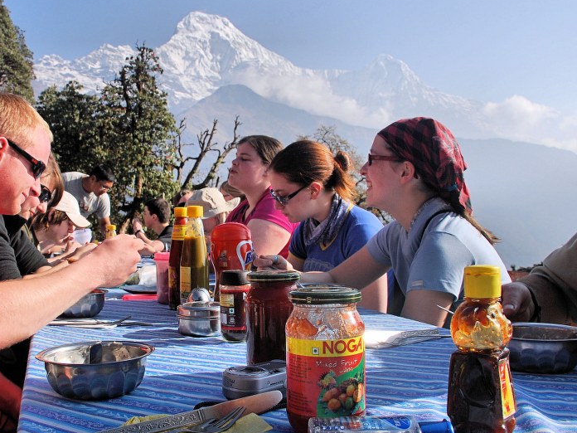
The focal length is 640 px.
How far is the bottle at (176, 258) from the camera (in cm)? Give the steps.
Edge pixels: (179, 206), (172, 309)
True span ≈ 24.7 cm
Span in the image = √((179 − 172)² + (309 − 206)²) = 103 px
Depth = focal length × true span ÷ span in the image = 640 × 24.7 ÷ 103 = 153.5 cm
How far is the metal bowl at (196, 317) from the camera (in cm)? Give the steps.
Edge pixels: (177, 319), (220, 319)
True span ≈ 7.8 cm
Span in the image = 220 − 177 = 43 px
Depth = focal length × true span ÷ span in the image = 640 × 7.8 ÷ 43 = 116.1 cm
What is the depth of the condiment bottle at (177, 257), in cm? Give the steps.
Edge pixels: (179, 207), (172, 309)
True span ≈ 24.7 cm
Span in the image = √((179 − 172)² + (309 − 207)²) = 102 px
Depth = focal length × true span ÷ span in the image = 640 × 24.7 ÷ 102 = 155.0 cm
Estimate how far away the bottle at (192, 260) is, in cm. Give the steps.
Edge pixels: (187, 205), (187, 302)
True span ≈ 19.6 cm
Span in the image = 302 − 205 = 97 px
Depth = focal length × true span ÷ span in the image = 640 × 19.6 ÷ 97 = 129.3 cm
